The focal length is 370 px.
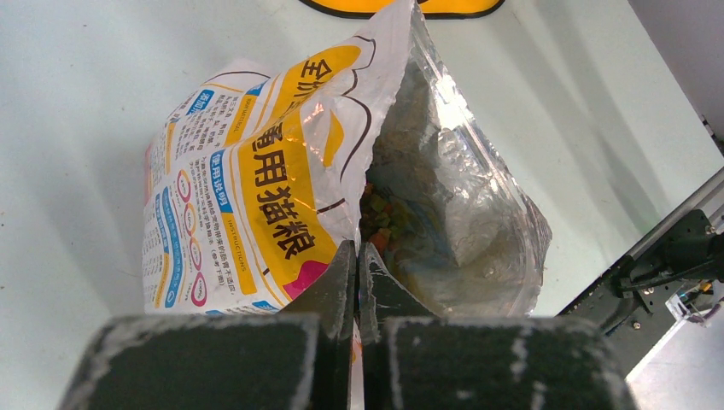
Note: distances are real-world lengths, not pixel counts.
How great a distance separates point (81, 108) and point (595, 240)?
2.190 feet

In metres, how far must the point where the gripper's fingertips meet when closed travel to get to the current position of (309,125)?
0.06

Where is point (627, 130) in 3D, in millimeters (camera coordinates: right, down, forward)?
(423, -122, 587)

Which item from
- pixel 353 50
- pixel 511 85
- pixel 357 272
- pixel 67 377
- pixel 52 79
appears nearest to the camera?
pixel 357 272

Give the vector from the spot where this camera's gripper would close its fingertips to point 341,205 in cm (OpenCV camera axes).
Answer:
(-0.7, -1.8, -0.1)

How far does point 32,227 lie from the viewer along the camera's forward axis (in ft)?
1.15

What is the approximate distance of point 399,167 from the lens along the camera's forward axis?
261mm

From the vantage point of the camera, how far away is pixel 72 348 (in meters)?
0.34

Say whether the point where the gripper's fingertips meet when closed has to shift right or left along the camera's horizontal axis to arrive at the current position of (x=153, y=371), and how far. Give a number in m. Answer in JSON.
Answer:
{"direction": "left", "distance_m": 0.016}

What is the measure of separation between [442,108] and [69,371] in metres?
0.40

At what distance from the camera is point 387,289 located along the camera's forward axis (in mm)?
93

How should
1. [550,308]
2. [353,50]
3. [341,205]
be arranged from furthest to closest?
[550,308] > [353,50] > [341,205]

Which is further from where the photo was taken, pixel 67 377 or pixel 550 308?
pixel 550 308

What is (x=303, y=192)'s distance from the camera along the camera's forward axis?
16.6 centimetres

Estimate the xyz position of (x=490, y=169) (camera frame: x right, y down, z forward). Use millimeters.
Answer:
(79, -23, 230)

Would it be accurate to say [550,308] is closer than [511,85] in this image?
Yes

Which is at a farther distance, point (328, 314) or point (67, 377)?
point (67, 377)

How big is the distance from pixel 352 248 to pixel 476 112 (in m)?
0.44

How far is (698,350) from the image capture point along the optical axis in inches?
21.45

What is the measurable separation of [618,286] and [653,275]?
0.199ft

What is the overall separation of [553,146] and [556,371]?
1.905 ft

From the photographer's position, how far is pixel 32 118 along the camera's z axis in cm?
36.6

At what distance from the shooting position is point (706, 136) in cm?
63.6

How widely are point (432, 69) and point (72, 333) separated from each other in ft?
1.30

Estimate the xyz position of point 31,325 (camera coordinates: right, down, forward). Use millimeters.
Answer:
(-308, 110, 336)

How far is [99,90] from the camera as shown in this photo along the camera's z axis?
0.39 meters

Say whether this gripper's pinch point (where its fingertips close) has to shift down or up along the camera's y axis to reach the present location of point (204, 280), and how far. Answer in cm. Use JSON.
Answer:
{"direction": "down", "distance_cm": 2.6}
